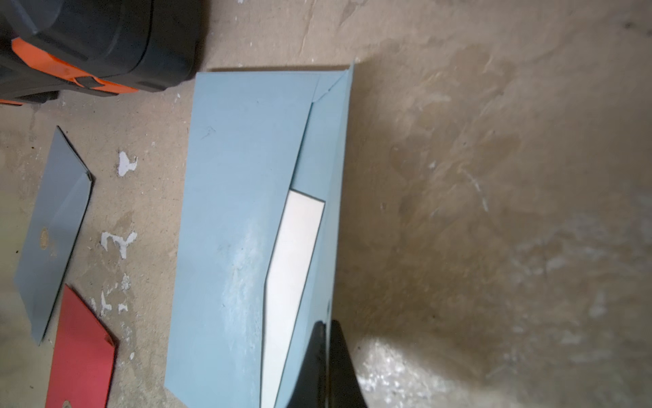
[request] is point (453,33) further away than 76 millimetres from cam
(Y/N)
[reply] Y.
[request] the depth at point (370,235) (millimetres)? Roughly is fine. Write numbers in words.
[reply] One hundred fourteen millimetres.
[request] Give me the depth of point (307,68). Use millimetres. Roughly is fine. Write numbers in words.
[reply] One hundred twenty-nine millimetres.
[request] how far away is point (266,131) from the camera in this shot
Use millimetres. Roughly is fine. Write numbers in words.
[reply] One hundred thirty-eight millimetres.
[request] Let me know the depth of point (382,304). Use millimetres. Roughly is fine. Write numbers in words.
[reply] One hundred eleven millimetres.
